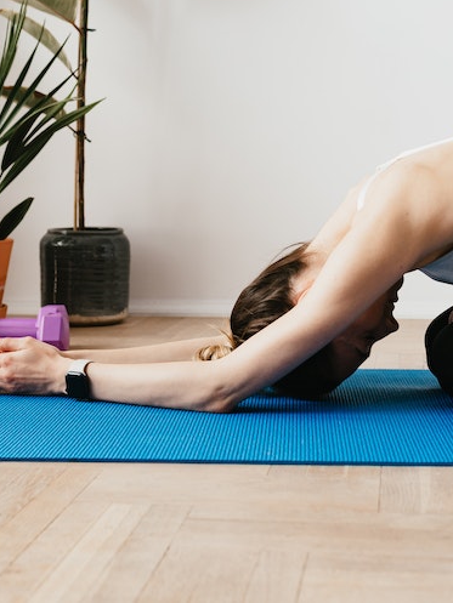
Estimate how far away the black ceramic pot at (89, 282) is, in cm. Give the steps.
Edges: (85, 227), (85, 326)
Physical size: about 31.9 cm
Size in pixels = 326 - 227 = 99 px
Focal length: about 1030 px
Distance from the camera = focal length * physical size / size in pixels = 1030 * 31.9 / 99 = 331.9 cm
